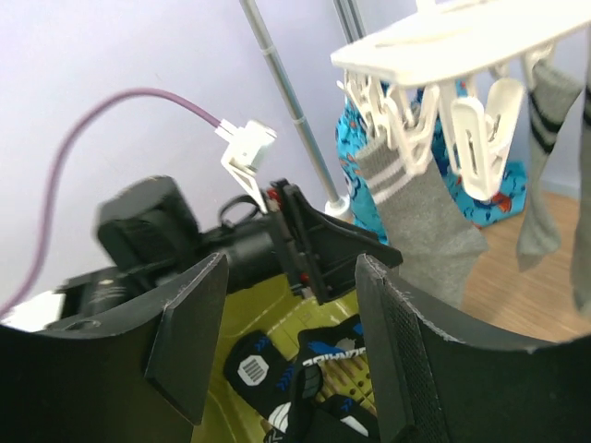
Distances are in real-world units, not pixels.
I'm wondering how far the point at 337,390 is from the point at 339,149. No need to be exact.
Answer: 34 cm
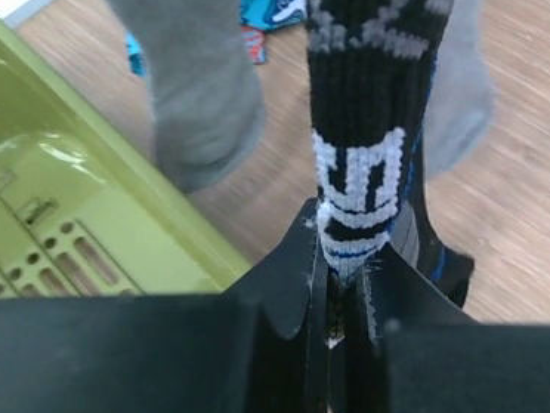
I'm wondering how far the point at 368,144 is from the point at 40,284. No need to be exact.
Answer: 43 cm
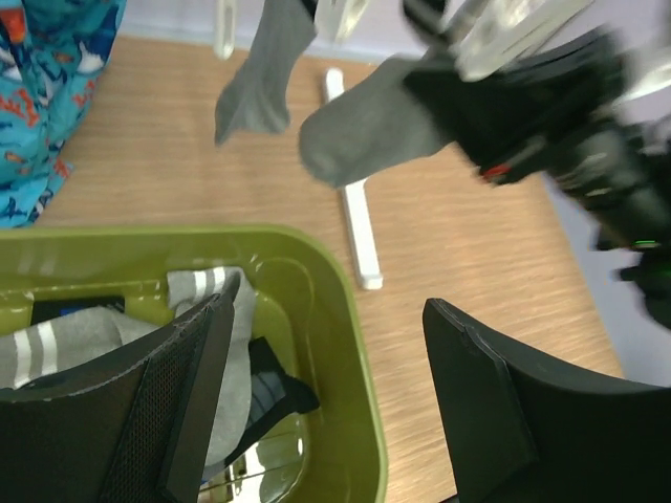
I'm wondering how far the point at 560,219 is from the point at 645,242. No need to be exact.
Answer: 59 cm
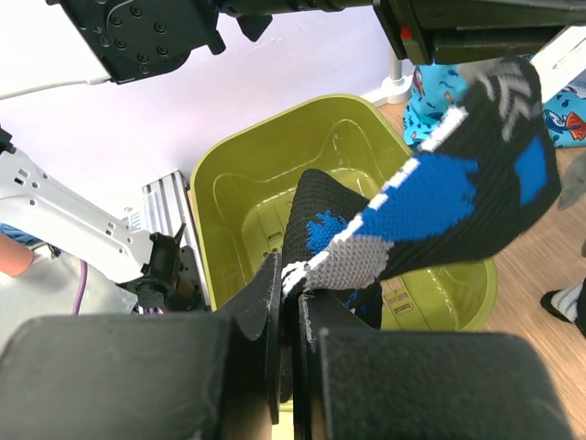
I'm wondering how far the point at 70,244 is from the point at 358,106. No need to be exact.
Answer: 40 cm
